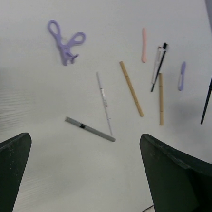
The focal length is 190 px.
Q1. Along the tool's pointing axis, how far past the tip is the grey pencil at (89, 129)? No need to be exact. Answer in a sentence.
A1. Only counting the approach direction, the grey pencil at (89, 129) is forward of the fingertip plane by 6 in.

